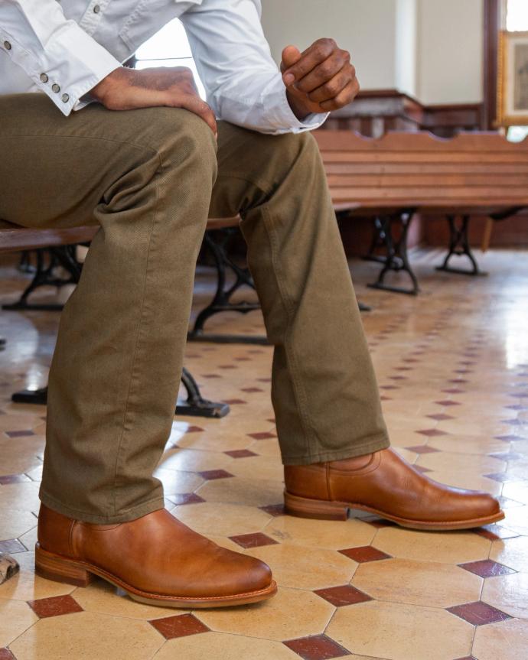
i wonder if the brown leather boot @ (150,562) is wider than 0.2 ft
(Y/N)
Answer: Y
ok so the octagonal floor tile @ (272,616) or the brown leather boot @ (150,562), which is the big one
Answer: the brown leather boot
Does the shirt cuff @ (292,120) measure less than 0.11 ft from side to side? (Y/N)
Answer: N
